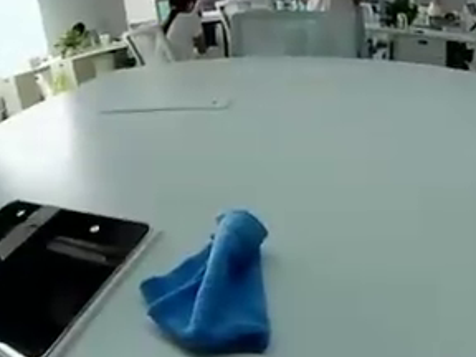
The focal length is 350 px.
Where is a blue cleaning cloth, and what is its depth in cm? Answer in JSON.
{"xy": [210, 303], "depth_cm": 18.9}
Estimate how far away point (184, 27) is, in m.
2.108
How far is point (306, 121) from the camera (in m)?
0.488
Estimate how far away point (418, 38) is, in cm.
211.8
